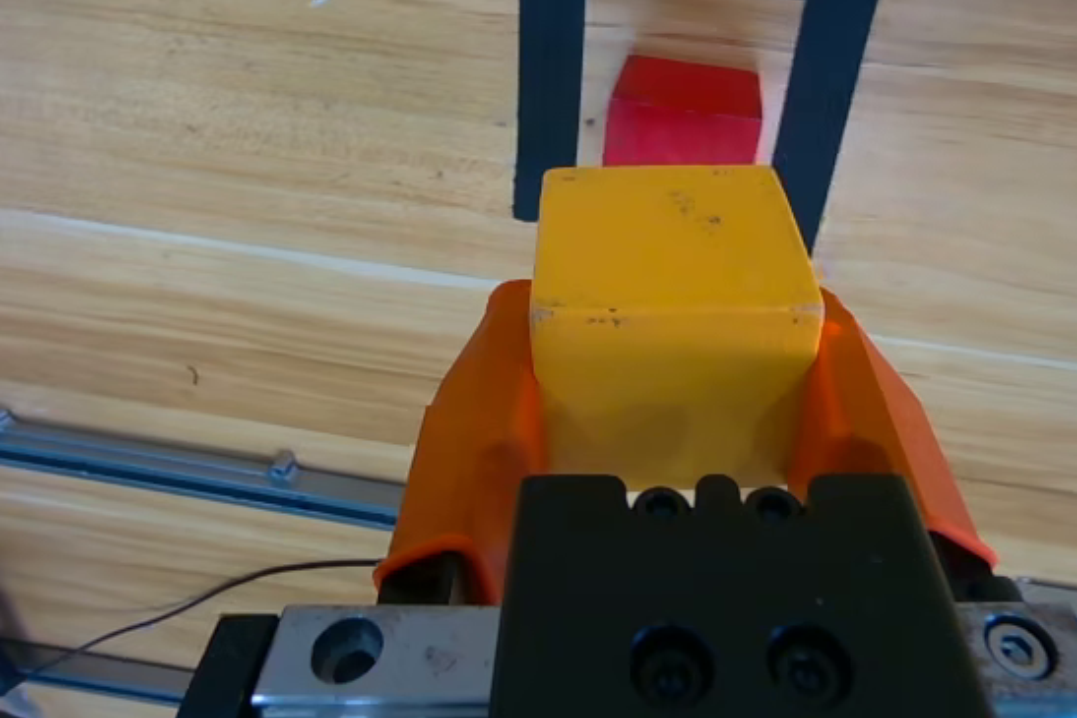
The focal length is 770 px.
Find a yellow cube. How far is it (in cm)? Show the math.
Position in the image: (676, 305)
Opposite edges: (532, 327), (820, 327)
Size in pixels = 820 - 532 = 288 px
Physical size: about 4.5 cm
Depth = focal length * physical size / size in pixels = 770 * 4.5 / 288 = 12.0 cm
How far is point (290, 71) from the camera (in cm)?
24.8
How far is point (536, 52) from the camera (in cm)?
23.5
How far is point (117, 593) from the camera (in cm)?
41.9
